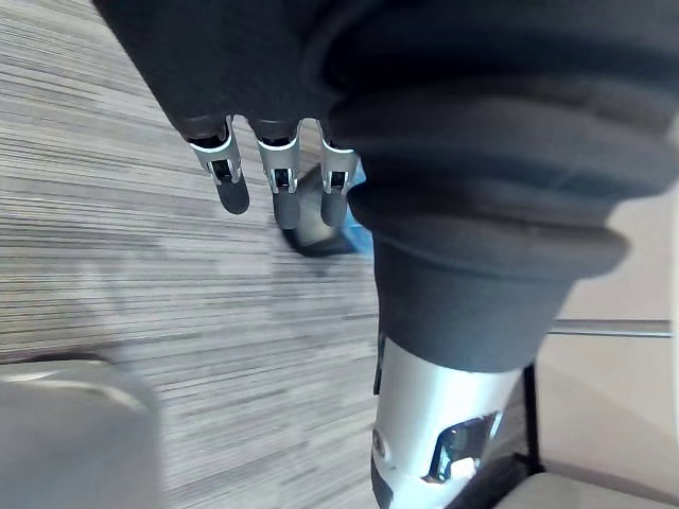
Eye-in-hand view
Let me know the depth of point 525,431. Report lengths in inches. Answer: 51.1 inches.
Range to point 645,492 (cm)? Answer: 102.3 centimeters.
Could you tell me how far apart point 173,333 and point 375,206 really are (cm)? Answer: 60.0 centimeters.
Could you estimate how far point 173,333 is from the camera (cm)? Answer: 56.7 centimeters.
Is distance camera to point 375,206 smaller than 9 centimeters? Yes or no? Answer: Yes.
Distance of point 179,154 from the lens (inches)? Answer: 23.0 inches.
